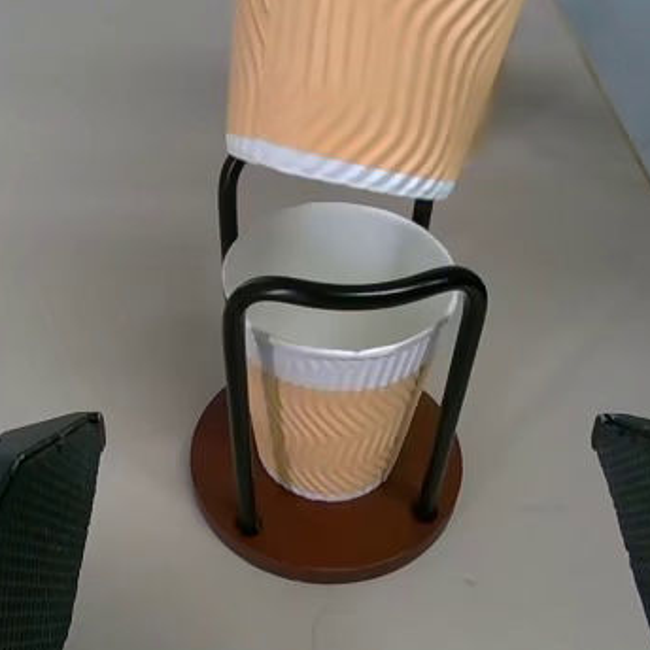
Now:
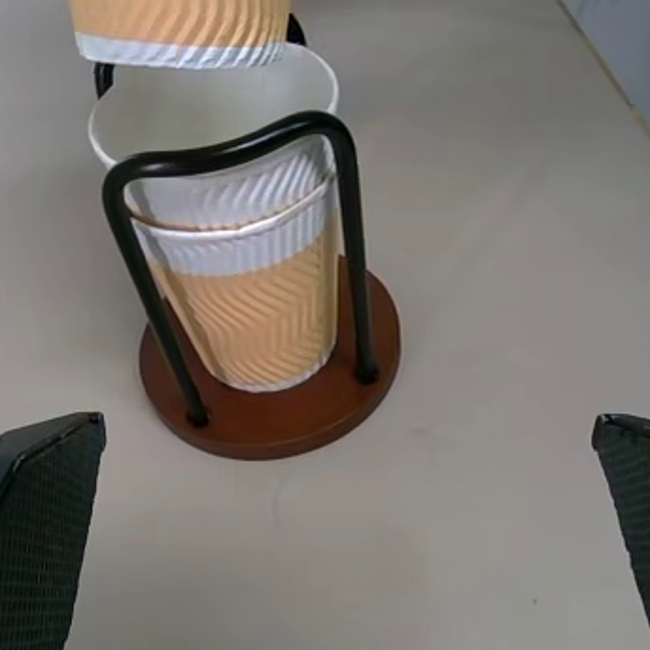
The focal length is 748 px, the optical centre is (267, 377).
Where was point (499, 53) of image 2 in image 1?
[579, 198]
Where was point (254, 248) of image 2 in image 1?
[361, 381]
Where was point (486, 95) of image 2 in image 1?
[563, 238]
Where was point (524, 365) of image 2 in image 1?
[581, 528]
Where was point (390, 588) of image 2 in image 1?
out of view
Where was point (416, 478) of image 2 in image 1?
[462, 631]
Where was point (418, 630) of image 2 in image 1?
out of view
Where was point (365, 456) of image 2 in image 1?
[411, 596]
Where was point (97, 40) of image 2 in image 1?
[257, 152]
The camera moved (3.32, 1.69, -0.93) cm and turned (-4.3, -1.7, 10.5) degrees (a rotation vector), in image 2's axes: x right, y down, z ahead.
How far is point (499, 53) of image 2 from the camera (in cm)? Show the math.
Match in image 1: (579, 198)
Lens distortion: small
Corrected for the turn = (579, 198) rotated by (4.3, 1.7, -10.5) degrees = (569, 77)
Shift in x = 569 − 499 = 70 px
Pixels from centre = 569 − 267 = 302 px
Depth = (focal length × move right − pixels from centre × move ahead) ÷ shift = (748 × 3.32 − 302 × (-0.93)) ÷ 70 = (2483.36 − (-280.86)) ÷ 70 = 2764.22 ÷ 70 = 39.5 cm
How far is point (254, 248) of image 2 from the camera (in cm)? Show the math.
Match in image 1: (361, 381)
Lens distortion: small
Corrected for the turn = (361, 381) rotated by (4.3, 1.7, -10.5) degrees = (378, 306)
Shift in x = 378 − 254 = 124 px
Pixels from centre = 378 − 267 = 111 px
Depth = (focal length × move right − pixels from centre × move ahead) ÷ shift = (748 × 3.32 − 111 × (-0.93)) ÷ 124 = (2483.36 − (-103.23)) ÷ 124 = 2586.59 ÷ 124 = 20.9 cm
